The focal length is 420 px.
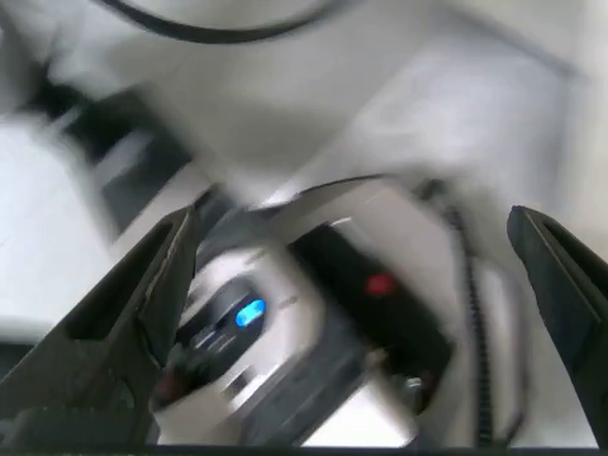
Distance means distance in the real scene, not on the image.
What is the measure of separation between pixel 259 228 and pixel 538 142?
0.586 meters

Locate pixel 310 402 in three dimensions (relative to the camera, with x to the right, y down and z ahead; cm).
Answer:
(0.8, 17.5, 41.6)

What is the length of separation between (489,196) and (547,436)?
415mm

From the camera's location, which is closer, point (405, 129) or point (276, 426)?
point (276, 426)

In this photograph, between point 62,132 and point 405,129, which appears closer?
point 62,132

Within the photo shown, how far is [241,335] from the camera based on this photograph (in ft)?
1.496

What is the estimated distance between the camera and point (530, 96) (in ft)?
2.595

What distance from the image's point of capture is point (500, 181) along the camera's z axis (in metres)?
0.776

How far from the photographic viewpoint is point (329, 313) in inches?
17.25

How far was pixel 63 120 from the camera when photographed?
1.863 feet

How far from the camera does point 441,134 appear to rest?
0.870 metres

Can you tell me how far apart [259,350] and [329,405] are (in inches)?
3.68

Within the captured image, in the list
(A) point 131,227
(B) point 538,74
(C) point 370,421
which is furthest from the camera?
(B) point 538,74

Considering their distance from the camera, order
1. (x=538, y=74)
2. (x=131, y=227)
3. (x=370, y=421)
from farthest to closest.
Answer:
(x=538, y=74)
(x=131, y=227)
(x=370, y=421)

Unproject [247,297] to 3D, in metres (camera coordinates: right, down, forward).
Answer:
(-0.062, 0.077, 0.465)

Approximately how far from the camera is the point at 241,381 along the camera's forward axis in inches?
17.30

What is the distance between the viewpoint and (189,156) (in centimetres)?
55.6

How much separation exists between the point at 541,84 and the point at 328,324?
0.667m

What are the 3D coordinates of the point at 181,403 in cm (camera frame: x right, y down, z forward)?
(-12.2, 17.7, 42.4)

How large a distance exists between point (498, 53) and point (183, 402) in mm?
842

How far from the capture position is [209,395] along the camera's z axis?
0.434m

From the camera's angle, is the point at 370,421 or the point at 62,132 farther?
the point at 62,132

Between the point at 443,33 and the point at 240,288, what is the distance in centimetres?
72.8
